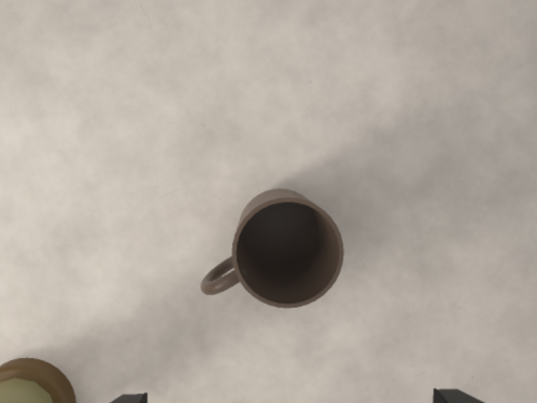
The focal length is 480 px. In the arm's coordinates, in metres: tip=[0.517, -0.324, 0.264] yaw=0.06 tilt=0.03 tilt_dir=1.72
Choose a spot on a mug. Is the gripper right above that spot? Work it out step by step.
Mug: pixel (281, 251)
Spot straight below the gripper: (267, 242)
Offset right in the image ≈ 0.012 m
Offset up in the image ≈ -0.009 m
Image right, in the arm's axes = (cos(yaw), sin(yaw)) = (cos(0.06), sin(0.06)) = (0.998, 0.060)
Image up, in the arm's axes = (-sin(yaw), cos(yaw)) = (-0.060, 0.998)
Move = offset right × image right + offset up × image up = 0.012 × (0.998, 0.060) + (-0.009) × (-0.060, 0.998) = (0.013, -0.008) m
Target = tip + move = (0.517, -0.324) + (0.013, -0.008) = (0.530, -0.332) m
Length of the move = √(0.013² + (-0.008)²) = 0.015 m
Lined up (within 0.02 m)? 0.015 < 0.02, so yes
